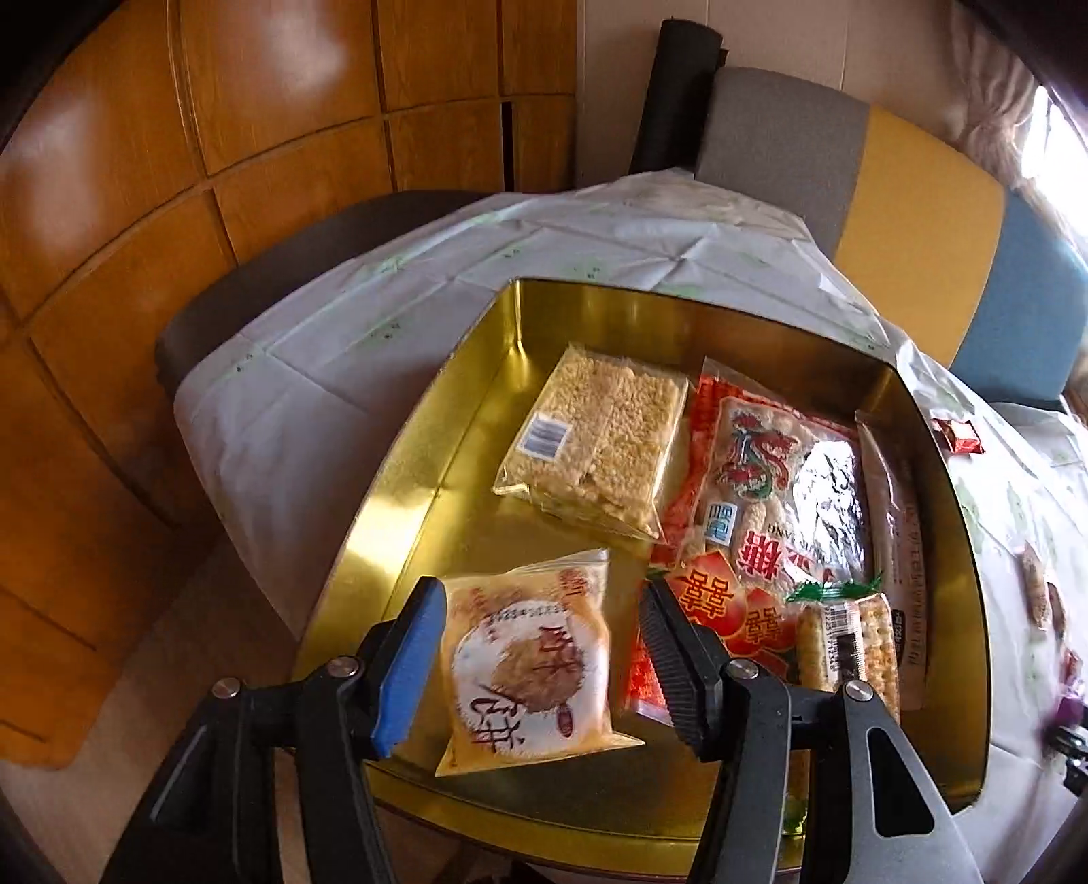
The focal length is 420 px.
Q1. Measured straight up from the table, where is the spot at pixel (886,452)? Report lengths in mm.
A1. 26

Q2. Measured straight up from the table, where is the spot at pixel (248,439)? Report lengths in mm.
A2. 0

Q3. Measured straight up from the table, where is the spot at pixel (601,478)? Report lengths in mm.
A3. 21

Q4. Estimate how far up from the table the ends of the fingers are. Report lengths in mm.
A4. 46

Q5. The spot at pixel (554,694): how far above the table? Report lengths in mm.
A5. 25

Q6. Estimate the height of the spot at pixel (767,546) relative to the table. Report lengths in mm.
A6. 19

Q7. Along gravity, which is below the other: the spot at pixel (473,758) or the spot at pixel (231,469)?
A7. spot at pixel (231,469)

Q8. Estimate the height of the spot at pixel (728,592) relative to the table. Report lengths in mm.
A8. 16

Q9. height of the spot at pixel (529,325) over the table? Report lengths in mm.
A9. 19

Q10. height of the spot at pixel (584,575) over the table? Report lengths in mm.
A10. 20

